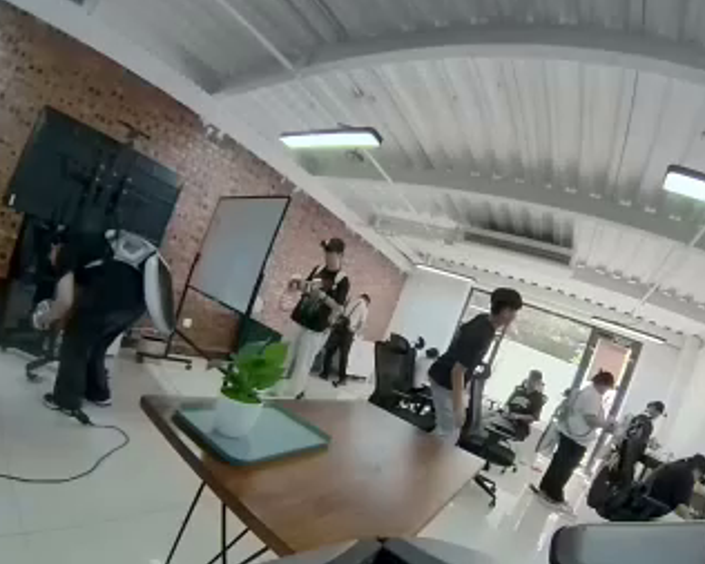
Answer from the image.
Which of the flower and point column 311, row 92 is at the front, depth-wise?
flower
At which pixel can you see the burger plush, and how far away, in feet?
not in frame
Please compute the straight-line distance between point column 592, row 174 and point column 527, row 228. Measure in feet. Leave out the unit.
5.2
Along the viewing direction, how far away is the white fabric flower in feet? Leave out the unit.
not visible
State how much farther from the camera point column 166, row 241 is than point column 398, row 88. Measure in feet. Leave out the unit.
1.9
